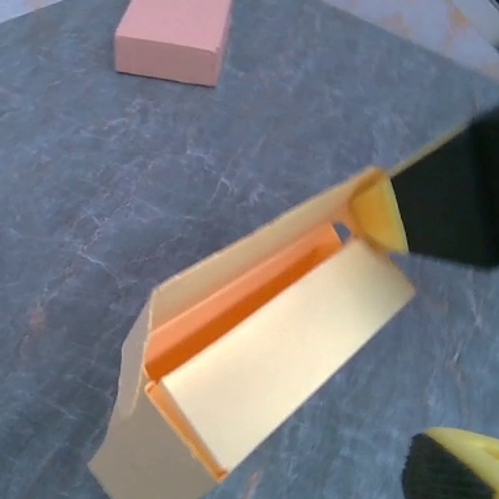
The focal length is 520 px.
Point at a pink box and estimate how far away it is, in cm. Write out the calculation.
Pixel: (170, 37)
Edges: (122, 19), (227, 35)
Size in pixels = √((227 − 122)² + (35 − 19)²) = 106 px
Physical size ≈ 10.6 cm
Distance from the camera = focal length × physical size / size in pixels = 520 × 10.6 / 106 = 52.0 cm
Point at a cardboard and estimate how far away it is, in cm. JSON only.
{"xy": [235, 341], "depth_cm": 19.1}
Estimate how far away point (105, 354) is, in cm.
32.9
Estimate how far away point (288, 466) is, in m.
0.293
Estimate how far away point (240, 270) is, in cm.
22.2
